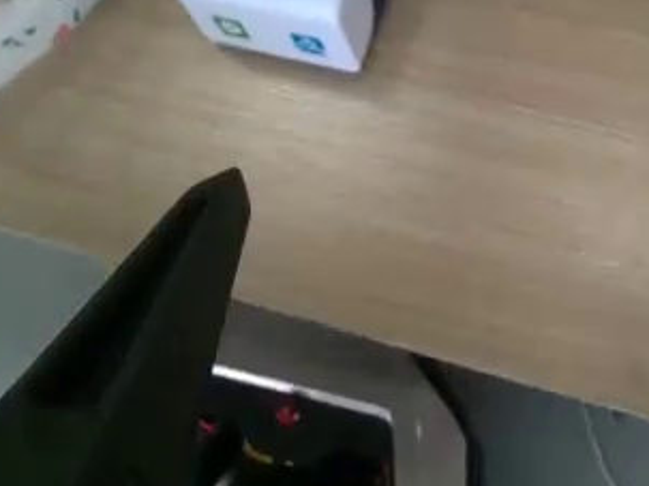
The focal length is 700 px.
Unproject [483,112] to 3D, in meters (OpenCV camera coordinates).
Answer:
(0.084, -0.069, 0.362)

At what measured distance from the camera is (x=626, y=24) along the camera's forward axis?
350 mm

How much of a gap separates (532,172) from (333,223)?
10.7 cm

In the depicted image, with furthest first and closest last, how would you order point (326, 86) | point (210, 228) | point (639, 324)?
1. point (326, 86)
2. point (639, 324)
3. point (210, 228)

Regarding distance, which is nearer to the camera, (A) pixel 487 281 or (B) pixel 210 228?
(B) pixel 210 228

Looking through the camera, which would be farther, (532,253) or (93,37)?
(93,37)

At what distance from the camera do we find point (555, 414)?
1.01m

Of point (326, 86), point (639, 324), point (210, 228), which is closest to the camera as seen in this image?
point (210, 228)

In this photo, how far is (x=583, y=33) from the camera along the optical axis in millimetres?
356

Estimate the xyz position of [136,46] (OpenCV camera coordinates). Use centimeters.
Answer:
(-10.5, -11.4, 42.9)

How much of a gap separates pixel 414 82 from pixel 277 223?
105mm

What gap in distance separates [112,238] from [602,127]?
0.27 m

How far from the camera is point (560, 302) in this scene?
1.085ft

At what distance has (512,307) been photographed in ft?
1.10

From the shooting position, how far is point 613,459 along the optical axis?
0.97m

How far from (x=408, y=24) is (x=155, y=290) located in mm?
320

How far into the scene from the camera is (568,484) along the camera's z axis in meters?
0.97

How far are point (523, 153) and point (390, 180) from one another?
0.07 meters

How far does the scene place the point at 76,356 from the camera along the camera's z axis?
89mm

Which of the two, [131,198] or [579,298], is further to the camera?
[131,198]

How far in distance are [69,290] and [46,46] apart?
0.88 m

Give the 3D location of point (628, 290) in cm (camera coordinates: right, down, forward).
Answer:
(14.7, 2.3, 32.2)

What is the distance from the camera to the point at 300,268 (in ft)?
1.22
